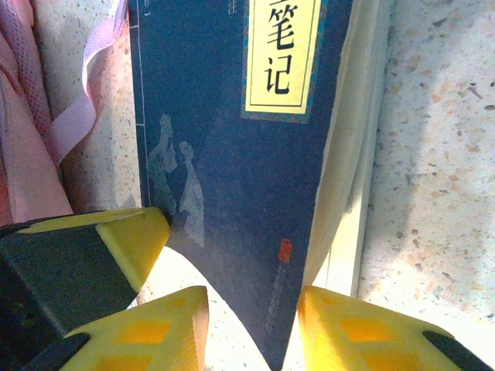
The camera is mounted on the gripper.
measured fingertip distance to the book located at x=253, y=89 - 6.9 centimeters
